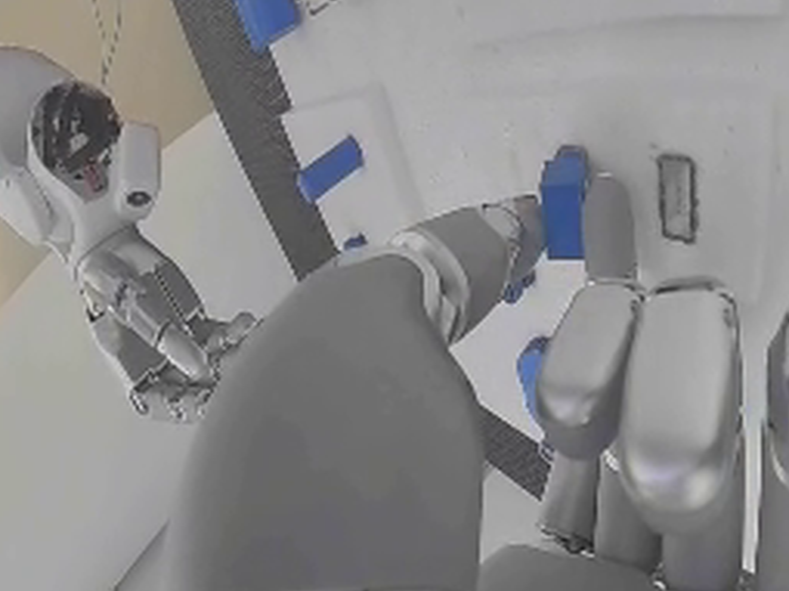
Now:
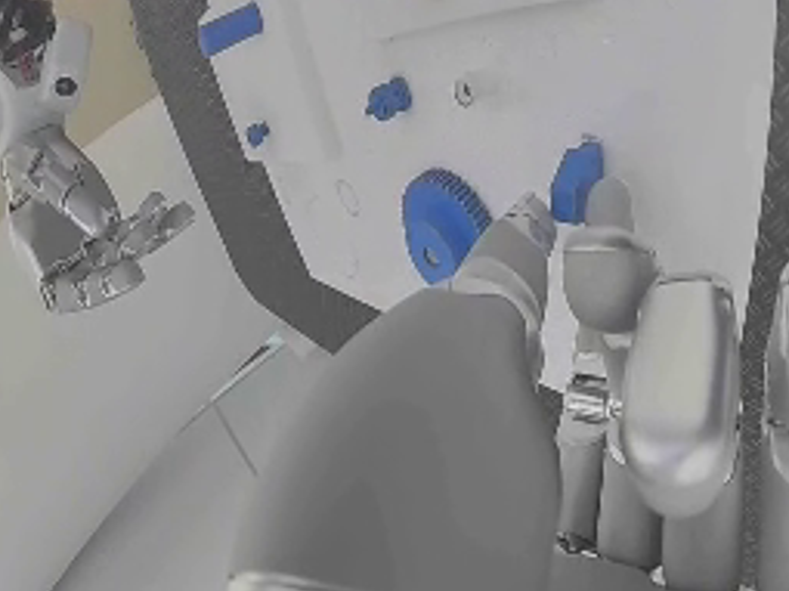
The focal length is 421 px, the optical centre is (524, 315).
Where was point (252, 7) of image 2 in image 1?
[349, 143]
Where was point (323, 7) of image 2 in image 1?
[438, 170]
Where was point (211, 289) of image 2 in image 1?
[274, 297]
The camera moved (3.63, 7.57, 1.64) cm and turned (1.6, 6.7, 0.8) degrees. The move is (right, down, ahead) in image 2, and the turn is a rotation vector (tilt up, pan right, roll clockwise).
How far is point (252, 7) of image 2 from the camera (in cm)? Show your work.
In image 1: (349, 143)
Lens distortion: too large to triangulate
Estimated depth ≈ 18.9 cm
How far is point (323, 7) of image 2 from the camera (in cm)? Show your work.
In image 1: (438, 170)
Lens distortion: too large to triangulate
Estimated depth ≈ 18.1 cm
